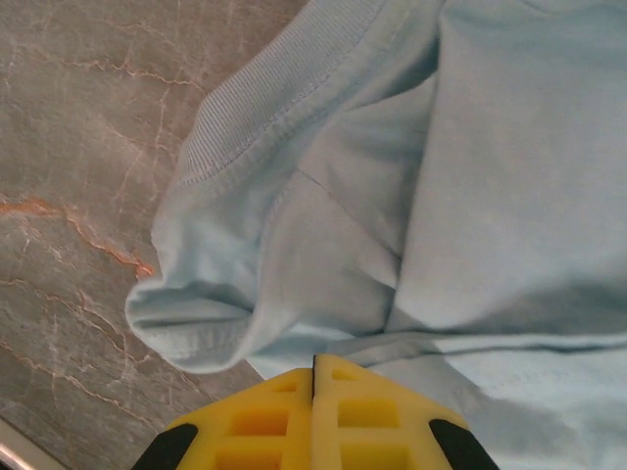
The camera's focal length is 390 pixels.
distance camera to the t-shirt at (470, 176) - 110mm
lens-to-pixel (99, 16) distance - 125mm
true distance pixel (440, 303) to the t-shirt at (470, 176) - 40mm
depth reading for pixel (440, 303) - 121mm
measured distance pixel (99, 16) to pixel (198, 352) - 116mm
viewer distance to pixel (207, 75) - 125mm
